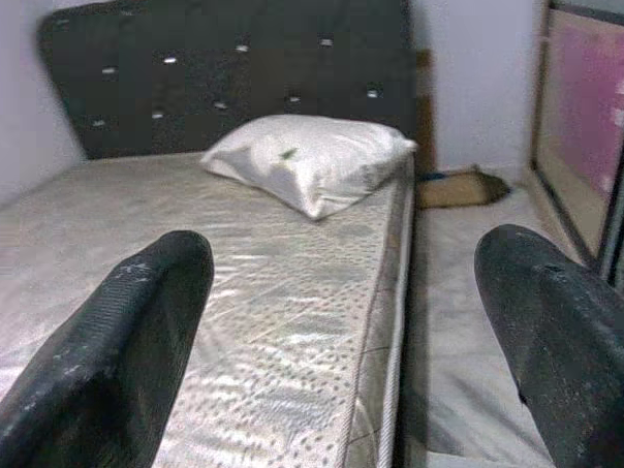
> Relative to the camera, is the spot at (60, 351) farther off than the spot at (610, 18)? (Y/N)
N
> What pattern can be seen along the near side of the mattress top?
It has a pattern of small dark dots on a pale surface.
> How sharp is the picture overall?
Rather blurry and grainy
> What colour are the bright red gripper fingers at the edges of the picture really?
Black
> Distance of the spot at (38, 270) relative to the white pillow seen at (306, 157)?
66.7 cm
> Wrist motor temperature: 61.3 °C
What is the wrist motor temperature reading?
61.3 °C
